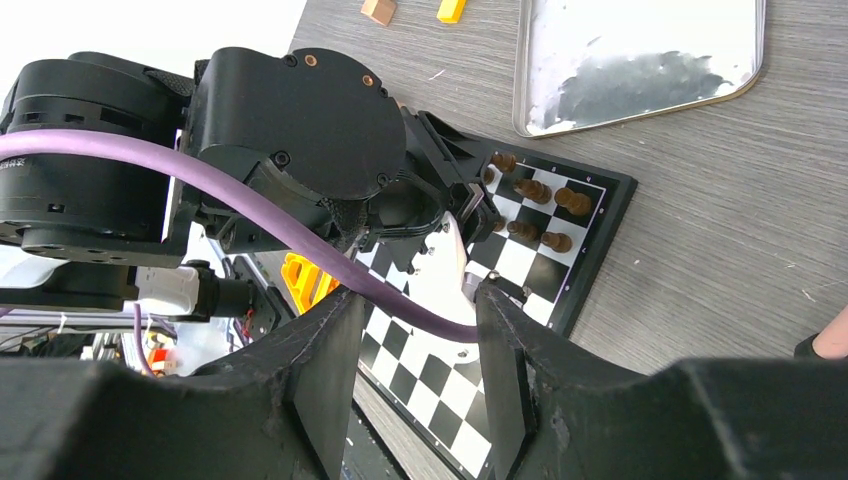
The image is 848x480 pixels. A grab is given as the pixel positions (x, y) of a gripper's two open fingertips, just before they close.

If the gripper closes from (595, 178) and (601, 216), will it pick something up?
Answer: No

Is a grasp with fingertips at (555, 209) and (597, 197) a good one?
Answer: Yes

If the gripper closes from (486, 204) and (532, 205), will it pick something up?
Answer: No

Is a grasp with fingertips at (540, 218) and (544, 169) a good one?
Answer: Yes

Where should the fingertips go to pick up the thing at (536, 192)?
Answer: [[529, 213], [550, 173]]

